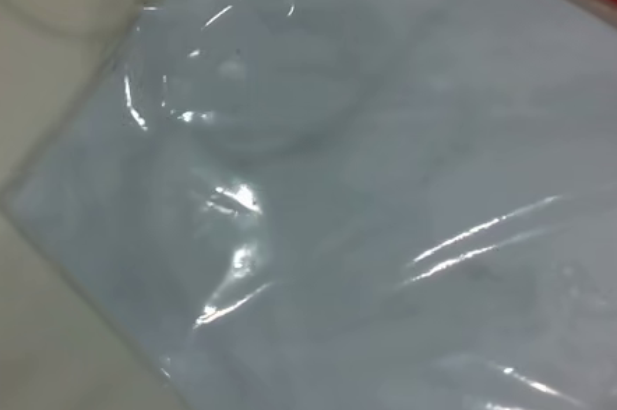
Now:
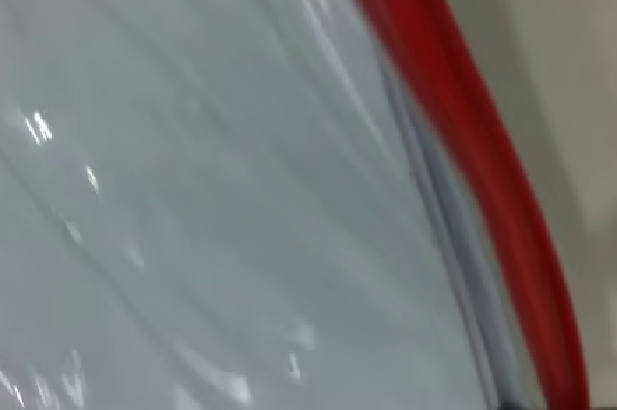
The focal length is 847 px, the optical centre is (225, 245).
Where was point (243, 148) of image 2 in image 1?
out of view
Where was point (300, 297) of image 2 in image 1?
out of view
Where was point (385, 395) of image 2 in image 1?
out of view
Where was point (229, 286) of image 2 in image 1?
out of view
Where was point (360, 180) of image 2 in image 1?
out of view
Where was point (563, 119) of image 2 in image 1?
out of view
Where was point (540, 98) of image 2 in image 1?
out of view
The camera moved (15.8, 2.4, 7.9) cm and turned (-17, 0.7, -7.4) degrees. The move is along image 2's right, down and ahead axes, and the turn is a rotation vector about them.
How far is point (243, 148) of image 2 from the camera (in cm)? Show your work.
In image 1: out of view, so can't triangulate
Depth ≈ 21.3 cm
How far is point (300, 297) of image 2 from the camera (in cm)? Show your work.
In image 1: out of view, so can't triangulate
Depth ≈ 21.2 cm
